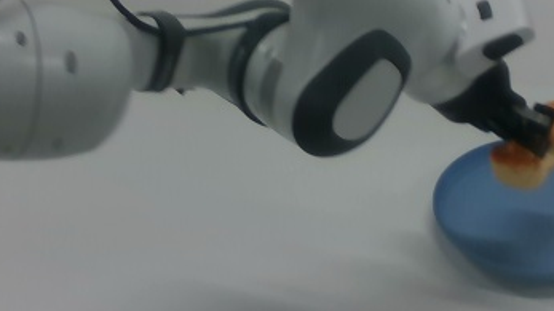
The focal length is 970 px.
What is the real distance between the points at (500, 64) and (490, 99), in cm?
3.3
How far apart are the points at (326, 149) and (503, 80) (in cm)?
19.5
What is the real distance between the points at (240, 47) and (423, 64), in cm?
15.0
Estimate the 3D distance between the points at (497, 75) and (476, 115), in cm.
4.0
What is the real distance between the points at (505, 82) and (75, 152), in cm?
40.2
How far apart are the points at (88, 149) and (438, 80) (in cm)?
31.0
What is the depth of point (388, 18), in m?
0.740
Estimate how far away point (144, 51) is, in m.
0.757
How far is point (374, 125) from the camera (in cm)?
75.4
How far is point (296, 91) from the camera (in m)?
0.734
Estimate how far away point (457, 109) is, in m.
0.846
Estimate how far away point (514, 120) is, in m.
0.870
